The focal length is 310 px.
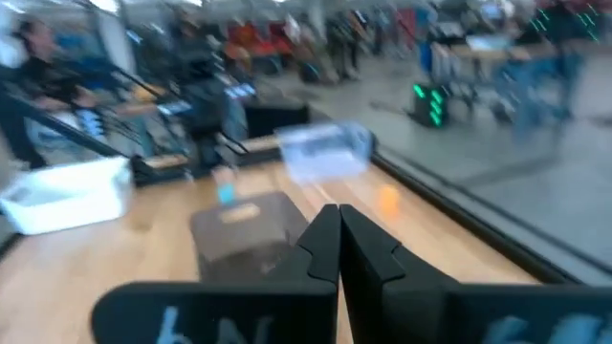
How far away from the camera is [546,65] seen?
10.279 feet

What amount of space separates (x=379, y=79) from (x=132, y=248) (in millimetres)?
5078

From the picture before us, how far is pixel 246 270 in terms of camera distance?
1.413 ft

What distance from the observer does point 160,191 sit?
0.703 meters

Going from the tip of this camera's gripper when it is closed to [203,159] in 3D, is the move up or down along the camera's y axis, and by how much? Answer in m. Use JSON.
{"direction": "up", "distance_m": 0.046}

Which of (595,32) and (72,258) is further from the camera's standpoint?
(595,32)

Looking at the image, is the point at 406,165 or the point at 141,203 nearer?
the point at 141,203

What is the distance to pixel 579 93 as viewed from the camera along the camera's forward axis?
3758 millimetres

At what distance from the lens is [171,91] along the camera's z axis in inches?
22.05

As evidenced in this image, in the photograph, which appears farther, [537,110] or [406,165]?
[537,110]

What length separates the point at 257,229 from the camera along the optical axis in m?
0.474

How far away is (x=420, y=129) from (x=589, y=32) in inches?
68.93

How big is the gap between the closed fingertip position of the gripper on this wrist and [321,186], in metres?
0.544

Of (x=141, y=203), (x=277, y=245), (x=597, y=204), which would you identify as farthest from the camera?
(x=597, y=204)

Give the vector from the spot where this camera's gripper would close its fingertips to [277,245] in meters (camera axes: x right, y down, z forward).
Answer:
(-0.054, 0.097, 0.369)

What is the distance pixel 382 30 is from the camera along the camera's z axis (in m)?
4.671

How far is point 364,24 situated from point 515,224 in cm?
376.7

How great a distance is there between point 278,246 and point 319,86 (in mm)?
4611

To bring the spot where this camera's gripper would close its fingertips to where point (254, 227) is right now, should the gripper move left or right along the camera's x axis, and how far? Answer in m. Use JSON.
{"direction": "left", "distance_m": 0.088}

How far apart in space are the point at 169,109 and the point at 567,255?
6.389 feet

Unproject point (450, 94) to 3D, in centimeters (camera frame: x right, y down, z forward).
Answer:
(177.0, -93.0, 375.6)

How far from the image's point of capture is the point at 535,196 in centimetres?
207.1

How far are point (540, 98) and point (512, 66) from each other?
0.469 m

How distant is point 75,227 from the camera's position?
0.588 metres

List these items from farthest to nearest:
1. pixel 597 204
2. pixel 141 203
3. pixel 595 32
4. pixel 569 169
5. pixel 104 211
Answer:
pixel 595 32 → pixel 569 169 → pixel 597 204 → pixel 141 203 → pixel 104 211

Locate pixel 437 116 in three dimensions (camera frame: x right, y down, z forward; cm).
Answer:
(150.6, -62.0, 352.7)

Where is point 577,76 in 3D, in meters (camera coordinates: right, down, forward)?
(2.844, -0.978, 3.206)
